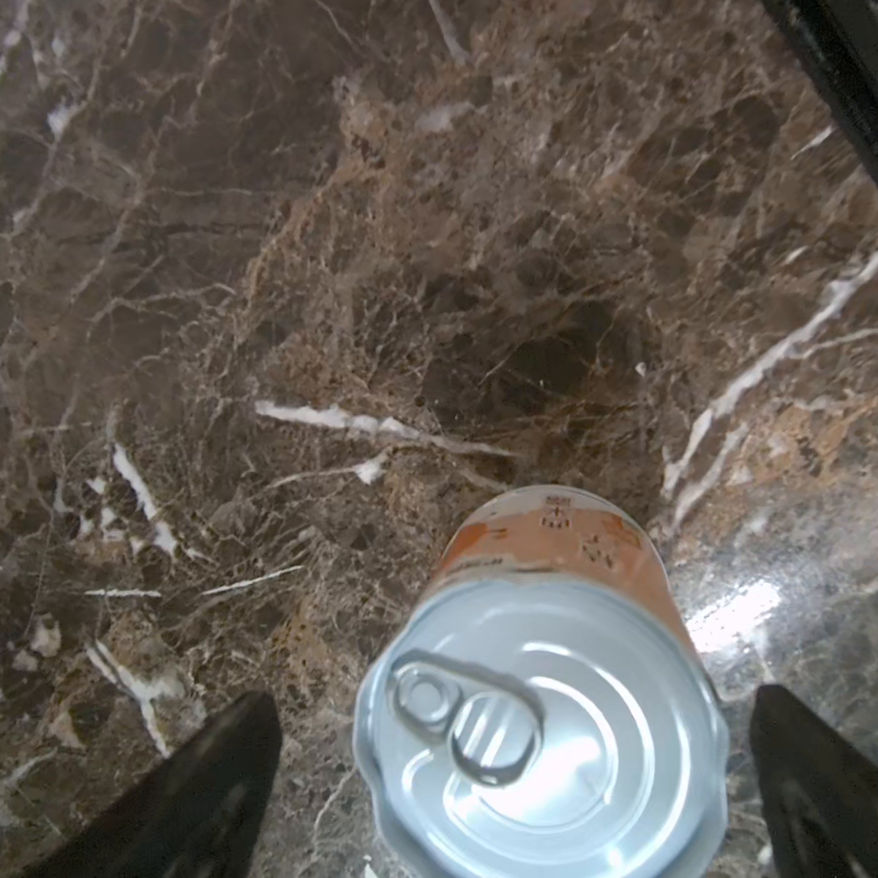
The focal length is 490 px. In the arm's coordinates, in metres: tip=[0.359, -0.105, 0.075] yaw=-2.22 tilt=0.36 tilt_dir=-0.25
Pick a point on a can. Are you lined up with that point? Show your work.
Can: pixel (540, 733)
Spot straight below the gripper: (507, 715)
Error right in the picture ≈ 0.006 m
Error up in the picture ≈ 0.000 m
Picture right, in the arm's axes = (cos(yaw), sin(yaw)) = (cos(-2.22), sin(-2.22)) = (-0.605, -0.797)
Picture up, in the arm's axes = (-sin(yaw), cos(yaw)) = (0.797, -0.605)
Move = error right × picture right + error up × picture up = 0.006 × (-0.605, -0.797) + 0.000 × (0.797, -0.605) = (-0.004, -0.005) m
New position = tip + move = (0.359, -0.105) + (-0.004, -0.005) = (0.355, -0.110) m
Distance to move = √((-0.004)² + (-0.005)²) = 0.006 m
Lined up (within 0.02 m)? 0.006 < 0.02, so yes
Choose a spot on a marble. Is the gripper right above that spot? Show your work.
Marble: pixel (189, 235)
Spot straight below the gripper: (507, 715)
Error right in the picture ≈ -0.109 m
Error up in the picture ≈ 0.099 m
Picture right, in the arm's axes = (cos(yaw), sin(yaw)) = (cos(-2.22), sin(-2.22)) = (-0.605, -0.797)
Picture up, in the arm's axes = (-sin(yaw), cos(yaw)) = (0.797, -0.605)
Move = error right × picture right + error up × picture up = -0.109 × (-0.605, -0.797) + 0.099 × (0.797, -0.605) = (0.145, 0.027) m
New position = tip + move = (0.359, -0.105) + (0.145, 0.027) = (0.504, -0.078) m
Distance to move = √(0.145² + 0.027²) = 0.147 m
Lined up (within 0.02 m)? 0.147 ≥ 0.02, so no
